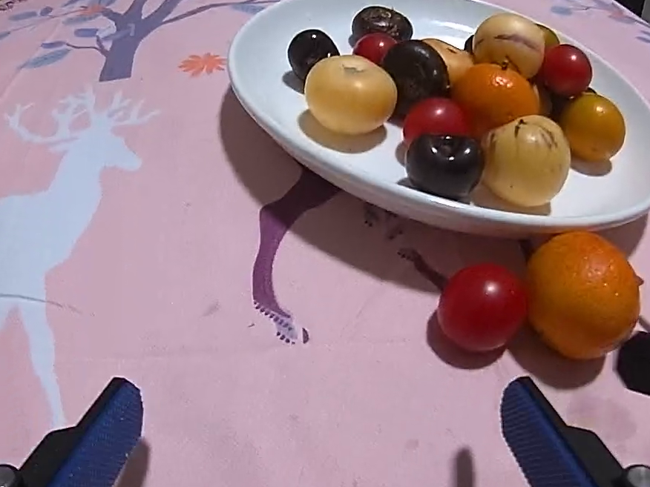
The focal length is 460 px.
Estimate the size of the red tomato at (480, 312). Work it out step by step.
True span ≈ 3.2 cm
Endpoints: (462, 352), (503, 266)
Span in the image = sqrt((503 - 462)^2 + (352 - 266)^2) = 95 px
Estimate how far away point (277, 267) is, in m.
0.178
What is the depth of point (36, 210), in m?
0.188
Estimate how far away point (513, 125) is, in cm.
17.1
